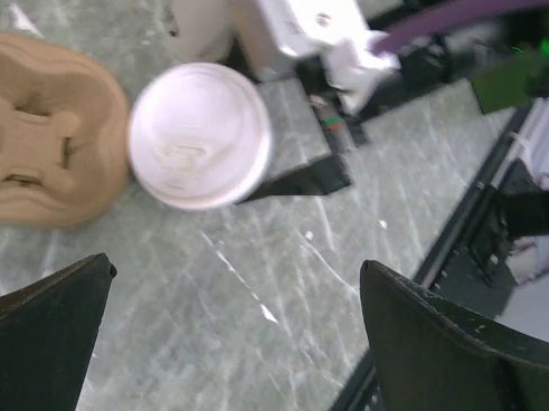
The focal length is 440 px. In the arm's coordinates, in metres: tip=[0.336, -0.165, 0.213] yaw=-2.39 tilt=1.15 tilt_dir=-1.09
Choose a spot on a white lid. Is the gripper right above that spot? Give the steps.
White lid: at (200, 124)
Going straight down, the gripper lands at: (101, 283)
Error right in the picture ≈ 0.026 m
Error up in the picture ≈ 0.089 m
Picture right, in the arm's axes = (cos(yaw), sin(yaw)) = (cos(-2.39), sin(-2.39)) = (-0.731, -0.683)
Picture up, in the arm's axes = (-sin(yaw), cos(yaw)) = (0.683, -0.731)
Move = error right × picture right + error up × picture up = 0.026 × (-0.731, -0.683) + 0.089 × (0.683, -0.731) = (0.042, -0.083) m
Target = tip + move = (0.336, -0.165) + (0.042, -0.083) = (0.378, -0.248) m
Distance to move = √(0.042² + (-0.083)²) = 0.093 m
Lined up (within 0.02 m)? 0.093 ≥ 0.02, so no
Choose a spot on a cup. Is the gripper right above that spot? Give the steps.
Cup: at (198, 17)
Going straight down, the gripper lands at: (101, 283)
Error right in the picture ≈ 0.040 m
Error up in the picture ≈ 0.192 m
Picture right, in the arm's axes = (cos(yaw), sin(yaw)) = (cos(-2.39), sin(-2.39)) = (-0.731, -0.683)
Picture up, in the arm's axes = (-sin(yaw), cos(yaw)) = (0.683, -0.731)
Move = error right × picture right + error up × picture up = 0.040 × (-0.731, -0.683) + 0.192 × (0.683, -0.731) = (0.102, -0.168) m
Target = tip + move = (0.336, -0.165) + (0.102, -0.168) = (0.438, -0.333) m
Distance to move = √(0.102² + (-0.168)²) = 0.197 m
Lined up (within 0.02 m)? 0.197 ≥ 0.02, so no
